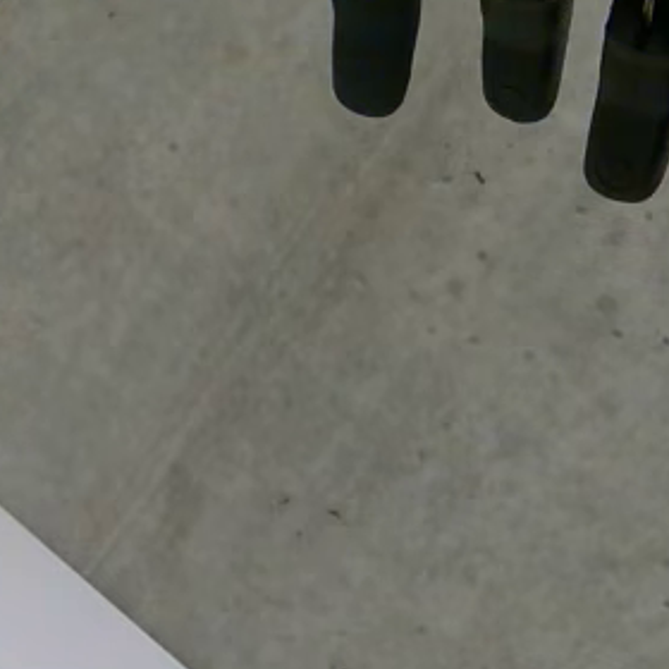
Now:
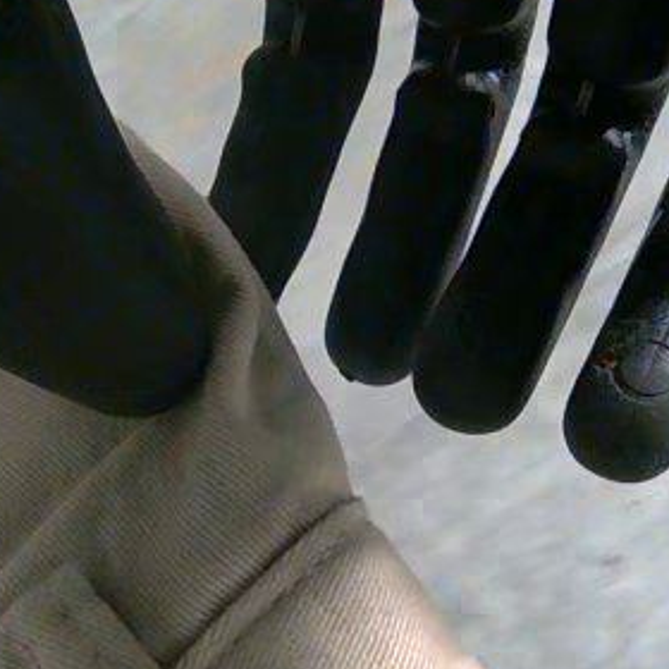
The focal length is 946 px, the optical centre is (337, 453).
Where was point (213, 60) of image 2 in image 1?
out of view
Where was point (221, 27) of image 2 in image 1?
out of view
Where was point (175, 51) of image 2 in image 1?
out of view
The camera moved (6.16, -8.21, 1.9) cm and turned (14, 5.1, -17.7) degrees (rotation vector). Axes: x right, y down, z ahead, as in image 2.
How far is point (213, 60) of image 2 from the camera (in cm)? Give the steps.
Same point in image 1: out of view, so can't triangulate
Depth by eye ≈ 82.3 cm
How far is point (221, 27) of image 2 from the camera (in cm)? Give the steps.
Same point in image 1: out of view, so can't triangulate
Depth by eye ≈ 83.3 cm
